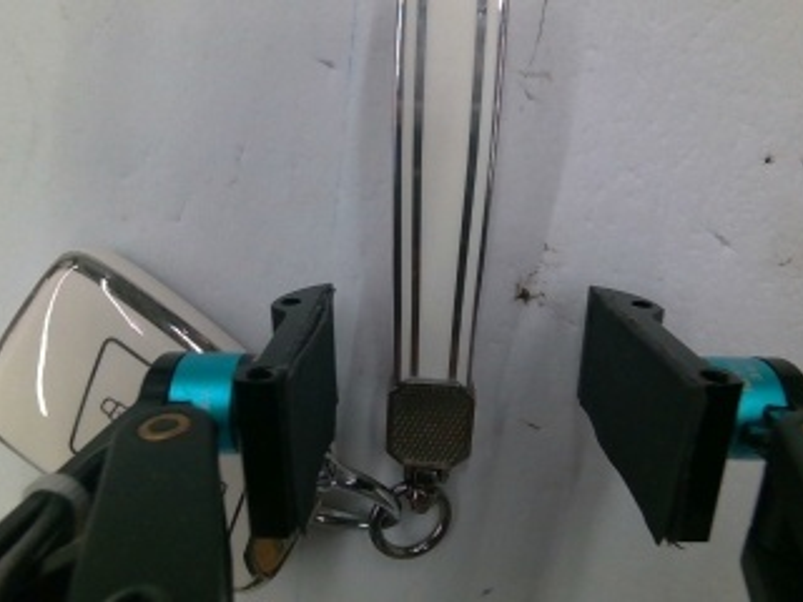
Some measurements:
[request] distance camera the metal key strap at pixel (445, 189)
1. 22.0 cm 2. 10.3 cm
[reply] 2
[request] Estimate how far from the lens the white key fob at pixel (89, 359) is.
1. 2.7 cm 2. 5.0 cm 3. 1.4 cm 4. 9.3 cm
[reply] 4
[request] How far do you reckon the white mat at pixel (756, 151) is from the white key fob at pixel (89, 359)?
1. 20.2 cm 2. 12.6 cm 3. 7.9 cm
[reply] 2
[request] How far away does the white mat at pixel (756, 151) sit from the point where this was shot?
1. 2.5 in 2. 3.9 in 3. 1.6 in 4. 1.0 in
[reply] 2
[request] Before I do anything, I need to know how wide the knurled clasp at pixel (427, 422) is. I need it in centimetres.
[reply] 1.6 cm
